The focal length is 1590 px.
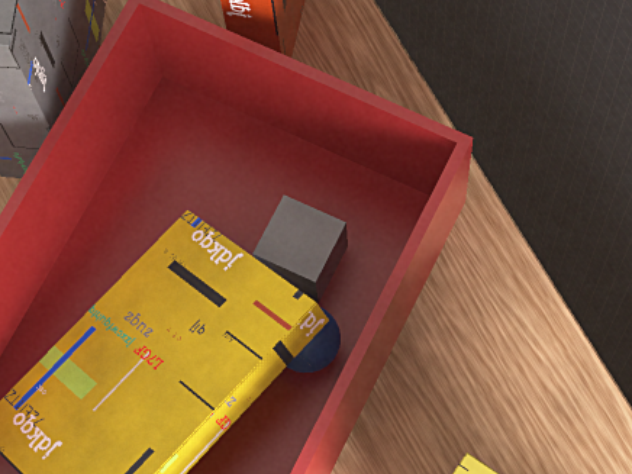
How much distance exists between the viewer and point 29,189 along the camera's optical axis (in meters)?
1.075

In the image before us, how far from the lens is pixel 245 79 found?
3.773 feet

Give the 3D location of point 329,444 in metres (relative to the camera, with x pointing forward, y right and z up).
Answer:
(1.051, 0.009, -0.137)

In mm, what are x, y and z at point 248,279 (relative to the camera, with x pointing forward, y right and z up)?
(1099, -46, -29)

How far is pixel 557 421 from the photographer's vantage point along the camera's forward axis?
112.5cm

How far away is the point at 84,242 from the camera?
1184mm

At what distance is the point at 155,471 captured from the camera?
1.036 meters

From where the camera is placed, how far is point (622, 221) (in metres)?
1.486

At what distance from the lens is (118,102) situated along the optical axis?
116.1cm

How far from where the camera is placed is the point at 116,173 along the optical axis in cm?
120.2

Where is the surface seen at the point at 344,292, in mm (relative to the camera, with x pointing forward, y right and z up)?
(1162, 21, -40)

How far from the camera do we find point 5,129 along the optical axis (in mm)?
1120

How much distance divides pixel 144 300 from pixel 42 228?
0.087 metres
